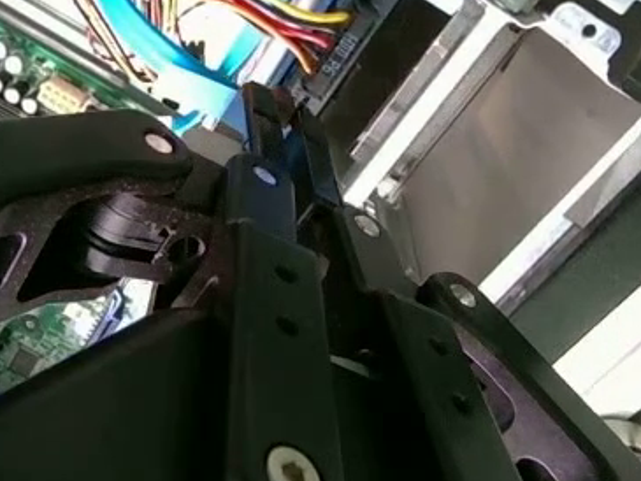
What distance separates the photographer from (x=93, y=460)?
6.6cm

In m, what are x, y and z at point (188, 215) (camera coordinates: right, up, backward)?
(-0.022, 0.004, -0.112)

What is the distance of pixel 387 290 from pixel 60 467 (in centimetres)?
6.3

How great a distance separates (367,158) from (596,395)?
11.98 inches

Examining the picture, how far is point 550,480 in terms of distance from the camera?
108 mm

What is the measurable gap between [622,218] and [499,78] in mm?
155

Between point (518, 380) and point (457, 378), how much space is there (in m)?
0.02

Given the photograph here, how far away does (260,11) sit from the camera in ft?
0.53

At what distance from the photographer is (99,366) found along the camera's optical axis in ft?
0.25

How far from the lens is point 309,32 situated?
0.16 m

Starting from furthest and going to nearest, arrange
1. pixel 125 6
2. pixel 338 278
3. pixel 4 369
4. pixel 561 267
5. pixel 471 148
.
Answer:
pixel 4 369 → pixel 471 148 → pixel 561 267 → pixel 125 6 → pixel 338 278

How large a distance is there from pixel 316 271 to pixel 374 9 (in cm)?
8.6

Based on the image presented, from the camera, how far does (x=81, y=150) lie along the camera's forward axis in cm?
9.7

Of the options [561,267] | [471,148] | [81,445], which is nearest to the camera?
[81,445]

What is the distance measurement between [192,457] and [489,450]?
0.114 ft

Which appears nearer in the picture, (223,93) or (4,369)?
(223,93)

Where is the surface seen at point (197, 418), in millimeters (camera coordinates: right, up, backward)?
(-14, -20, -77)

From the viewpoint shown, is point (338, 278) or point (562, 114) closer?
point (338, 278)

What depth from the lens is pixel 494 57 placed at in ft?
1.05

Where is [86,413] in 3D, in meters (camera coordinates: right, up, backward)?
(-0.024, -0.018, -0.071)

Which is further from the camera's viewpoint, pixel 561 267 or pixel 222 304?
pixel 561 267

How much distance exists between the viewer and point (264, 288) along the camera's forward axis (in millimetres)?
90

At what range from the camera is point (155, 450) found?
0.07 metres
